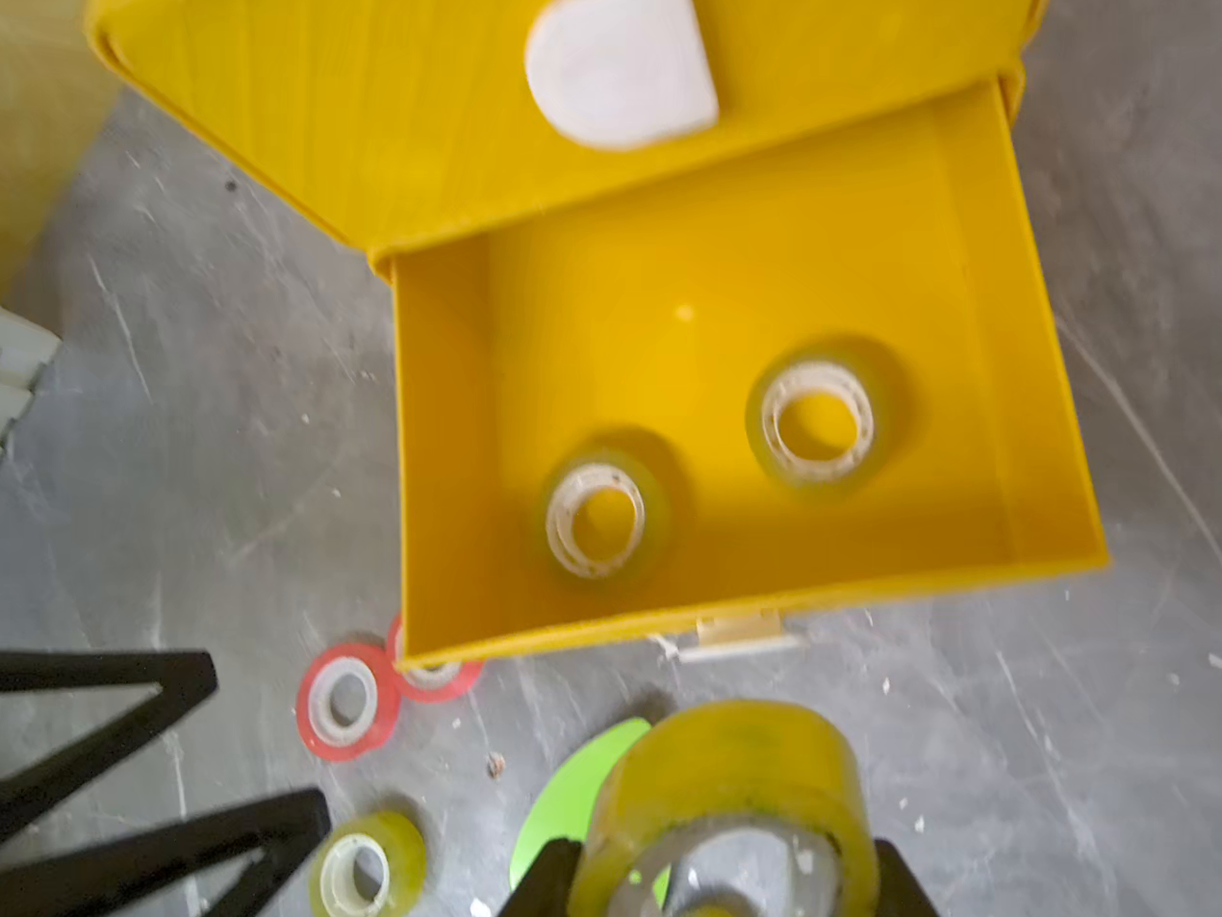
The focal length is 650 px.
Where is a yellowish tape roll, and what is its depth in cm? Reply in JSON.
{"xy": [741, 762], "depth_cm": 8.0}
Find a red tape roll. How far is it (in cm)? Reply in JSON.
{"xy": [337, 738], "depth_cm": 31.7}
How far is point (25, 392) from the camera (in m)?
0.408
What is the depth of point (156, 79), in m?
0.133
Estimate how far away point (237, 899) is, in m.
0.161
